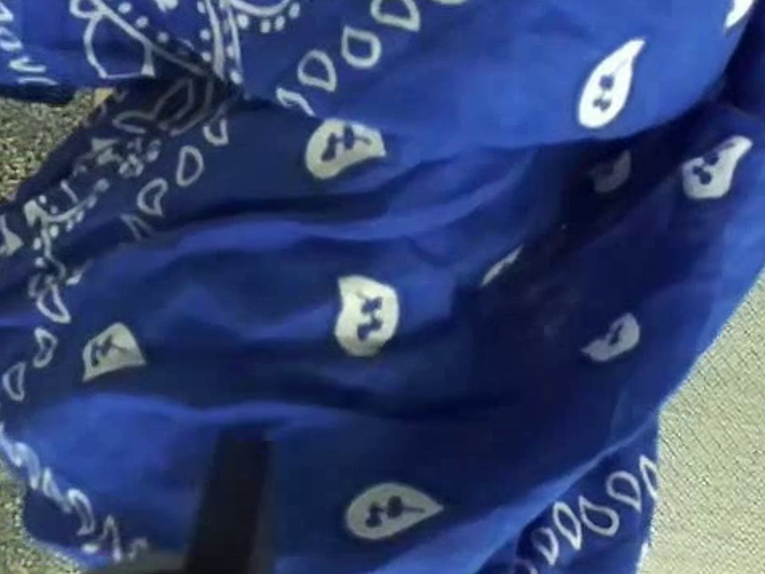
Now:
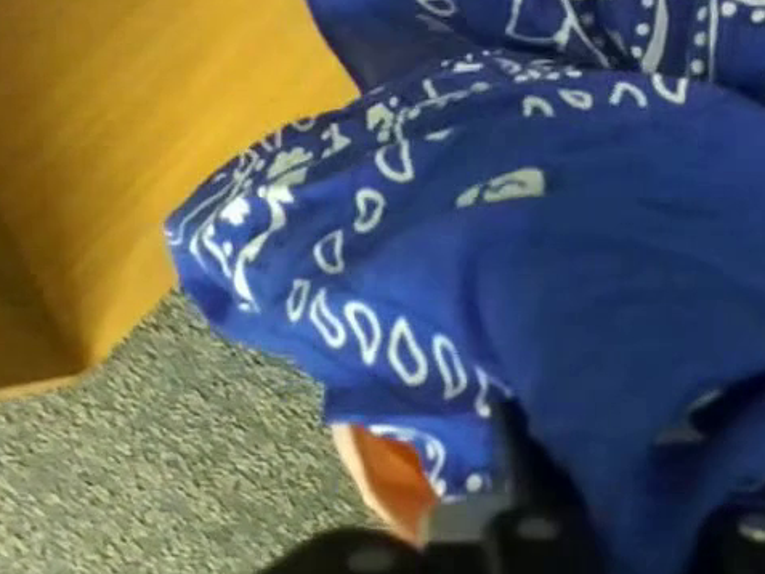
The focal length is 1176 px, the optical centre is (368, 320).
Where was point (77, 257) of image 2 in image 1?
out of view
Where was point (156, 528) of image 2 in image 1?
out of view
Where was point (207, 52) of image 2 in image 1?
out of view
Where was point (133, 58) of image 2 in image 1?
out of view
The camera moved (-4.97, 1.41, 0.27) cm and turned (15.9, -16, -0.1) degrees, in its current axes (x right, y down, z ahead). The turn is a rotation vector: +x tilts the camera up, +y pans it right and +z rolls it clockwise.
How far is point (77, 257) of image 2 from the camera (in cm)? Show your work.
Match in image 1: out of view, so can't triangulate
Depth by eye: about 100.3 cm
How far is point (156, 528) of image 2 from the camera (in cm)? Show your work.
Match in image 1: out of view, so can't triangulate
Depth by eye: about 103.2 cm
